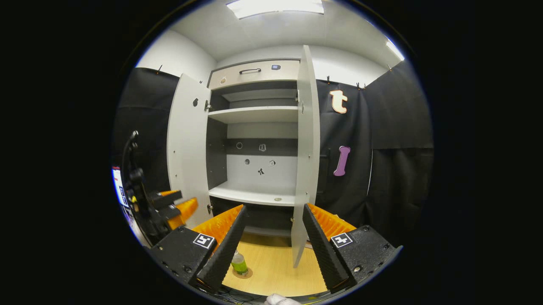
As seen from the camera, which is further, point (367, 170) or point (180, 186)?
point (367, 170)

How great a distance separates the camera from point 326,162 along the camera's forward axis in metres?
0.996

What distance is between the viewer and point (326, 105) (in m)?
0.925

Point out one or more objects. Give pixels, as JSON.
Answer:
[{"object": "dark stand", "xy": [138, 186]}, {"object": "lit screen", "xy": [118, 186]}]

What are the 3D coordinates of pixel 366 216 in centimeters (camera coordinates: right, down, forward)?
(98.1, 63.4, 89.7)

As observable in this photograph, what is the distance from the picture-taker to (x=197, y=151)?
1.818 ft

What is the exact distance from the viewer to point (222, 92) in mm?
624

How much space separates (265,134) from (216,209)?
0.644 meters

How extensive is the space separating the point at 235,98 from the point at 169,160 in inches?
24.85

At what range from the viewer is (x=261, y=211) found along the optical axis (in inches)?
30.35

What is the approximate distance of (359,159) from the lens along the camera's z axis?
952 mm

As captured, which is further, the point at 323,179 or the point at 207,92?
the point at 323,179

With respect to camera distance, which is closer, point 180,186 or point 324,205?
point 180,186

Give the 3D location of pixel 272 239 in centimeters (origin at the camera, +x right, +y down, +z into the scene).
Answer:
(0.7, 53.1, 63.7)

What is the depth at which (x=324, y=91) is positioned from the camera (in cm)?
90.4

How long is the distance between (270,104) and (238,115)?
0.292m

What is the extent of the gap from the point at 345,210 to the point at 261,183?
2.995 ft

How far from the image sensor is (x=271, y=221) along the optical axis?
2.228ft
